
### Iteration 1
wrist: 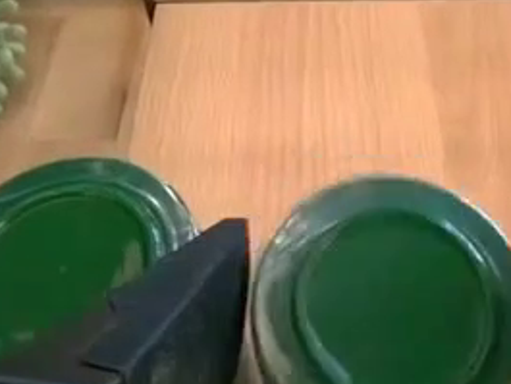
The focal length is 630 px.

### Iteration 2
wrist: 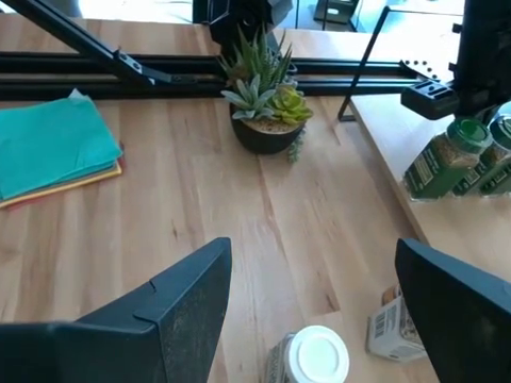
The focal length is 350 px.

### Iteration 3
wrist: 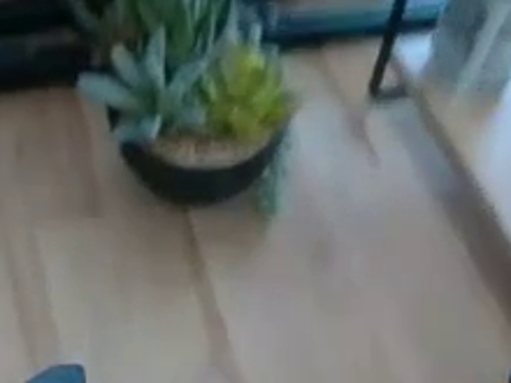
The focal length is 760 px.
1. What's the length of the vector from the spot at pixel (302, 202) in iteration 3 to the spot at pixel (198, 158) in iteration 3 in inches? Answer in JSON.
{"answer_in": 3.6}

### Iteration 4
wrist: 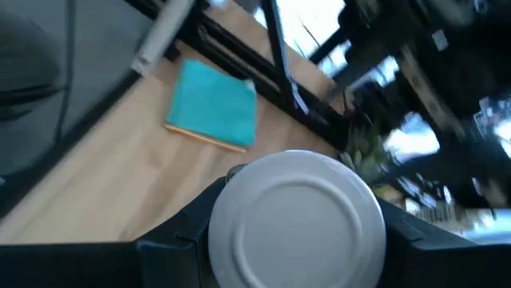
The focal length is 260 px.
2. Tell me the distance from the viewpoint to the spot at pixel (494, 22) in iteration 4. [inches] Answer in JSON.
{"answer_in": 6.5}
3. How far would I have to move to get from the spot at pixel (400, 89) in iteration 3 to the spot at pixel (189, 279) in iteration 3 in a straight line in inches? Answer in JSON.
{"answer_in": 8.4}

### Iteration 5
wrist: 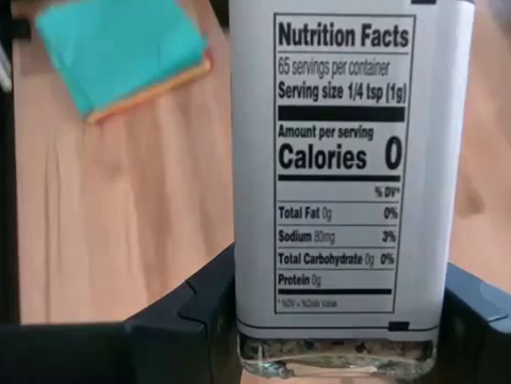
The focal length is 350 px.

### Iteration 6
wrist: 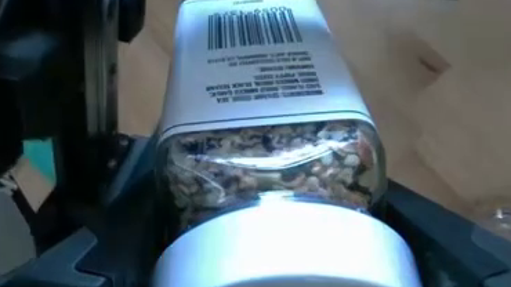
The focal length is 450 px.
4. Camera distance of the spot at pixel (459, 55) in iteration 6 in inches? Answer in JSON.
{"answer_in": 11.6}
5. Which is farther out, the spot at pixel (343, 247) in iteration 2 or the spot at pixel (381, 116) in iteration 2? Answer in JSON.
{"answer": "spot at pixel (381, 116) in iteration 2"}
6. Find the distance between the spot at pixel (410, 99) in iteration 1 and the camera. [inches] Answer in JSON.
{"answer_in": 9.9}
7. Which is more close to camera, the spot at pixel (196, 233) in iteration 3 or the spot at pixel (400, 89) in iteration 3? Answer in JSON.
{"answer": "spot at pixel (196, 233) in iteration 3"}
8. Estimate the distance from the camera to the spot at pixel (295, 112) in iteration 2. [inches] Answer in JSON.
{"answer_in": 16.6}
